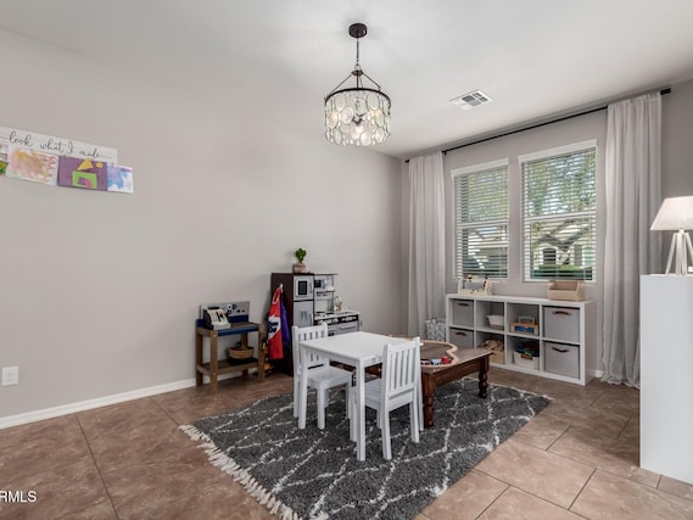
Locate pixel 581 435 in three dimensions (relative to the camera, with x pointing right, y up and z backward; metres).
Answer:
(1.63, -1.22, -2.59)

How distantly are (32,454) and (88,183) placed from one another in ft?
6.55

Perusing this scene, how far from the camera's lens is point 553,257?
431 cm

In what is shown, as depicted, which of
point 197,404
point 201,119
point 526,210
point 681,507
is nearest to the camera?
point 681,507

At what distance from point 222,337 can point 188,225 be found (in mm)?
1195

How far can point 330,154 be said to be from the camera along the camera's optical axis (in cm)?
487

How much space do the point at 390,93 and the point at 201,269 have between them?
8.44 feet

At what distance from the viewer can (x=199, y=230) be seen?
366cm

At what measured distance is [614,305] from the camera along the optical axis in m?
3.71

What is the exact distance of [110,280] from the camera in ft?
10.2

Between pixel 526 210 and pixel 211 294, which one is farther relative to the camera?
pixel 526 210

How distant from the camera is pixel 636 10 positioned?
2488mm

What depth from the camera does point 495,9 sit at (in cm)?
248

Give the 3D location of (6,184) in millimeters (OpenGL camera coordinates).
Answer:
(-2510, 557, -2675)

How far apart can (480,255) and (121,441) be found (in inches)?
171

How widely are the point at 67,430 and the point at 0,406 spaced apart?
54 centimetres

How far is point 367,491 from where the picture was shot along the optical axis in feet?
6.24

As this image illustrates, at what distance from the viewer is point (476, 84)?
3.50 m

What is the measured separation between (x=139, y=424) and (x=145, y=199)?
6.23 ft

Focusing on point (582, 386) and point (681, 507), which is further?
point (582, 386)

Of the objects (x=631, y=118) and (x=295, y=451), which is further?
(x=631, y=118)

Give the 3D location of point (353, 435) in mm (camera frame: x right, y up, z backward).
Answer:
(47, -1158, -2433)

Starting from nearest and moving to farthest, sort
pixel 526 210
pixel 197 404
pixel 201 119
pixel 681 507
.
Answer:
pixel 681 507, pixel 197 404, pixel 201 119, pixel 526 210
